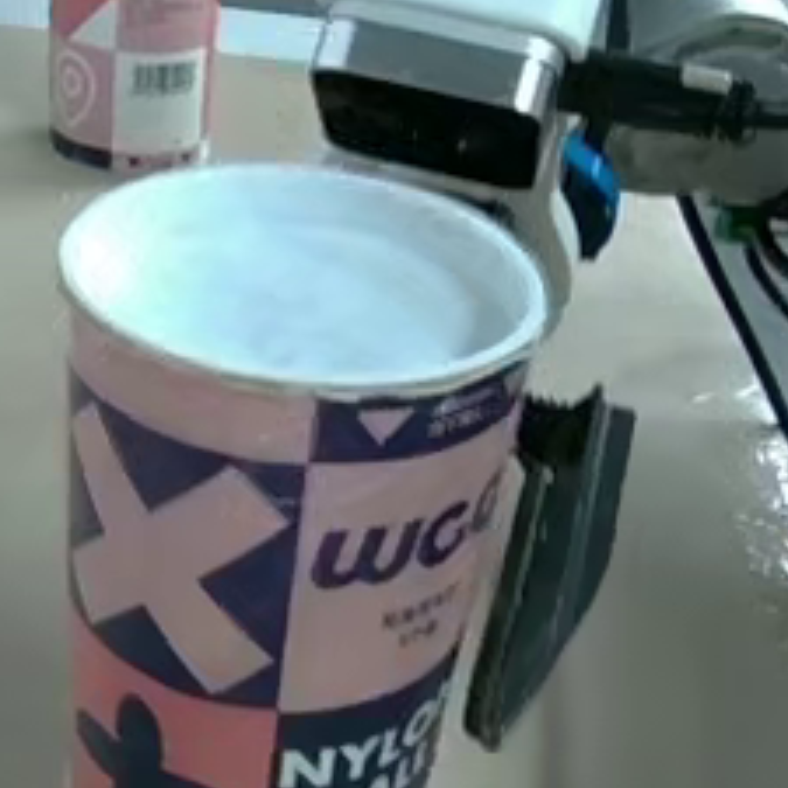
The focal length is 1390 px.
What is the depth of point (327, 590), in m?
0.182
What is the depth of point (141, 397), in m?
0.173
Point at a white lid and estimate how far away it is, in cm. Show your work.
Position in the image: (295, 278)
Opposite edges: (60, 247), (543, 307)
Apparent size = √((543 − 60)² + (307 − 247)²) = 487 px
Real size ≈ 6.5 cm
Depth = focal length × real size ÷ apparent size = 1390 × 6.5 ÷ 487 = 18.6 cm
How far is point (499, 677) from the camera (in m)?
0.240
